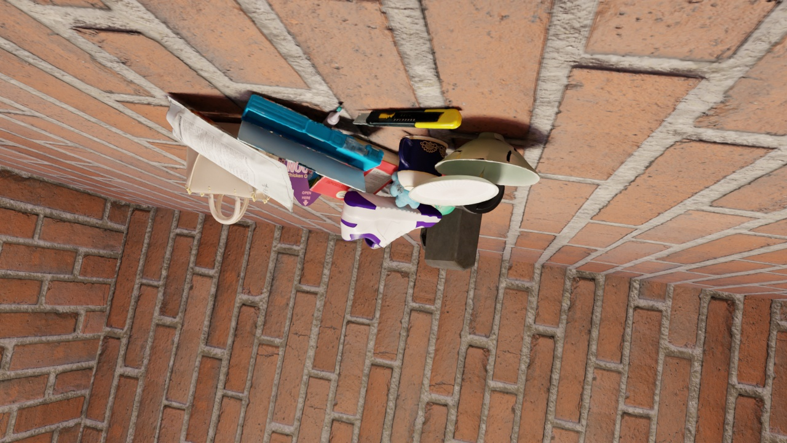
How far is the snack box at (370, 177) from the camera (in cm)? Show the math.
Opposite edges: (310, 189), (398, 156)
Physical span ≈ 19.1 cm
Apparent span = √((398 − 310)² + (189 − 156)²) = 94 px
Focal length ≈ 560 px
Depth = focal length × physical span / apparent span = 560 × 19.1 / 94 = 113.8 cm
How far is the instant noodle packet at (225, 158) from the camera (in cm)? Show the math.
Opposite edges: (166, 114), (293, 191)
Physical span ≈ 26.7 cm
Apparent span = √((293 − 166)² + (191 − 114)²) = 149 px
Depth = focal length × physical span / apparent span = 560 × 26.7 / 149 = 100.3 cm
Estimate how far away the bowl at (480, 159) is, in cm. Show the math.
Opposite edges: (438, 162), (539, 180)
Physical span ≈ 16.8 cm
Apparent span = √((539 − 438)² + (180 − 162)²) = 103 px
Depth = focal length × physical span / apparent span = 560 × 16.8 / 103 = 91.3 cm
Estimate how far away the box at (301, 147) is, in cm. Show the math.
Opposite edges: (243, 110), (376, 167)
Physical span ≈ 25.0 cm
Apparent span = √((376 − 243)² + (167 − 110)²) = 145 px
Depth = focal length × physical span / apparent span = 560 × 25.0 / 145 = 96.6 cm
